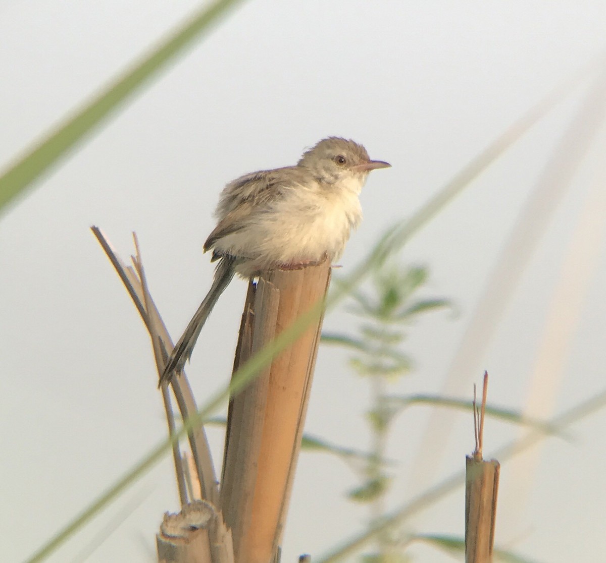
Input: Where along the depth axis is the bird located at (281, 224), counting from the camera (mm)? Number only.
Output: 362
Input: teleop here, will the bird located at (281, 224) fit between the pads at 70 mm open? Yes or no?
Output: yes
